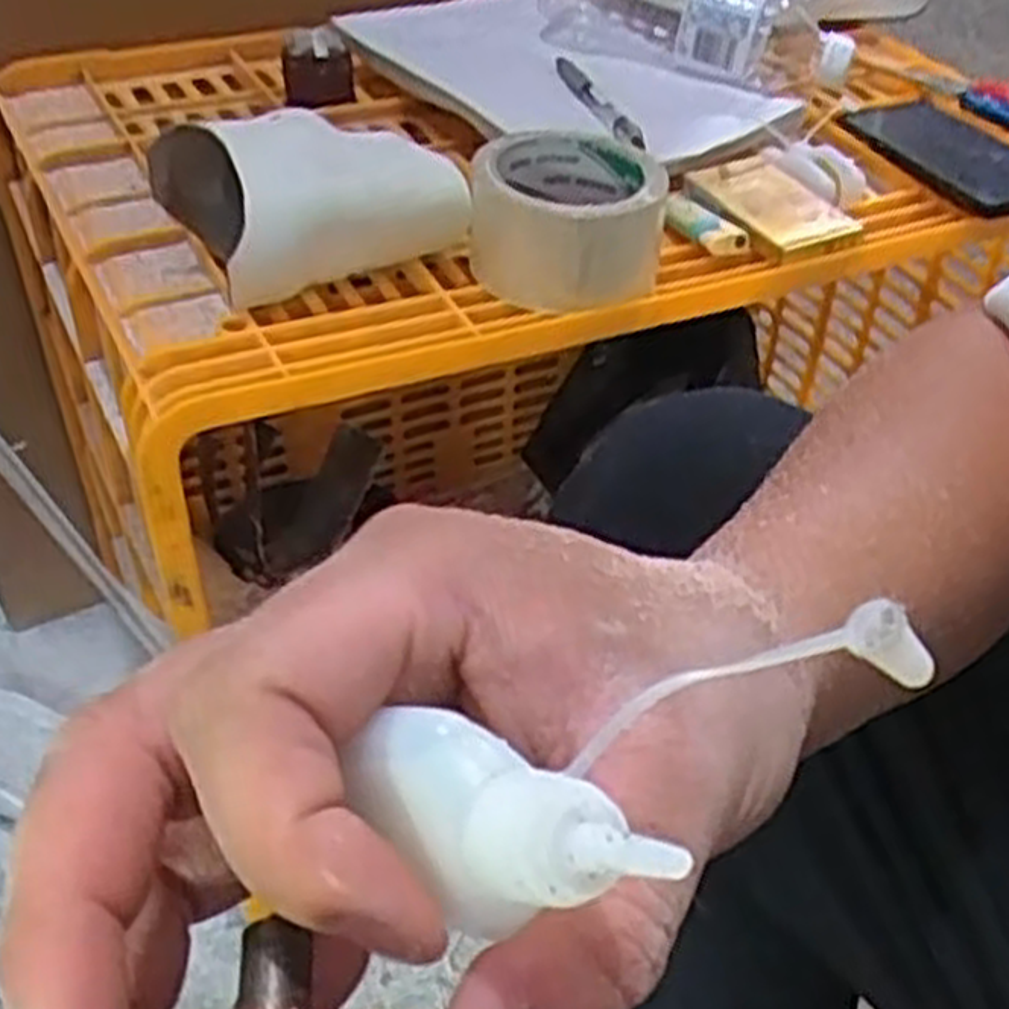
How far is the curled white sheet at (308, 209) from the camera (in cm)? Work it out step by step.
Edge pixels: (194, 236), (449, 158)
Real size ~ 13.3 cm
Size in pixels = sqrt((449 - 194)**2 + (236 - 158)**2) = 267 px
Focal length ~ 1190 px
Depth = focal length * real size / size in pixels = 1190 * 13.3 / 267 = 59.3 cm
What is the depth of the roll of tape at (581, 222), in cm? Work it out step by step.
Edge pixels: (470, 222), (663, 222)
Real size ~ 9.9 cm
Size in pixels = 663 - 470 = 193 px
Depth = focal length * real size / size in pixels = 1190 * 9.9 / 193 = 61.0 cm
